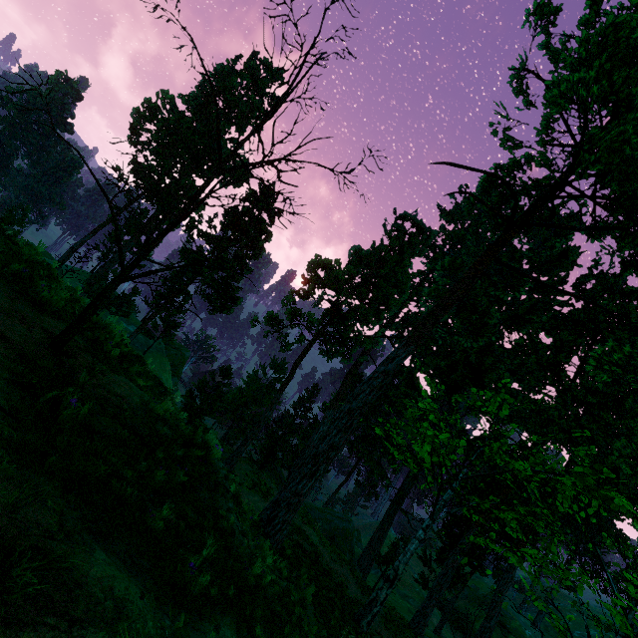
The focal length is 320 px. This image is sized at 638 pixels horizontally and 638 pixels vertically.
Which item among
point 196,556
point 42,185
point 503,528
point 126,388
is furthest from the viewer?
point 42,185

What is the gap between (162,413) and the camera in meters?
5.45

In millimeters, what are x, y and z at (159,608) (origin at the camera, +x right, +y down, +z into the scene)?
(-1177, 2129, 2346)

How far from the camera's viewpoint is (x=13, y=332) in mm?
4152

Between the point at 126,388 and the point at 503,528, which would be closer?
the point at 126,388

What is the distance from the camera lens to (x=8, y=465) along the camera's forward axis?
2.44 meters

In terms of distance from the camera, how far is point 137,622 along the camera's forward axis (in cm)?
204

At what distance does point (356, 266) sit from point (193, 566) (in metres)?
51.1

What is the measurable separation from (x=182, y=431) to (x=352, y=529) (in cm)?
3141

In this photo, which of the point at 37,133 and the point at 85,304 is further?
the point at 37,133

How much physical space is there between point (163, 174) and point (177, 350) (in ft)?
92.6

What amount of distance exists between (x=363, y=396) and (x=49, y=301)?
10.4 meters

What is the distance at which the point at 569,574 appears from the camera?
1329 centimetres

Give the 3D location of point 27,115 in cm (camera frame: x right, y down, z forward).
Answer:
(-6616, -4625, 7238)

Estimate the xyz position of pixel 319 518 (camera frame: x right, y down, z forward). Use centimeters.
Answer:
(5, 1921, 3066)

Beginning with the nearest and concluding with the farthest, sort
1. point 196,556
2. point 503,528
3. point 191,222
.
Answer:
1. point 196,556
2. point 191,222
3. point 503,528

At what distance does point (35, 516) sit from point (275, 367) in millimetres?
46610

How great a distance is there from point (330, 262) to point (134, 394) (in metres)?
17.4

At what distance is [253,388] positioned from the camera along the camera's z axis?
1827 inches

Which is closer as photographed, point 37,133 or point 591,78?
point 591,78

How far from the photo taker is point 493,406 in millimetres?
15234

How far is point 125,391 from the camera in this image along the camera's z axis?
5.18m

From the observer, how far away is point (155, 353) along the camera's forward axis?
49594mm
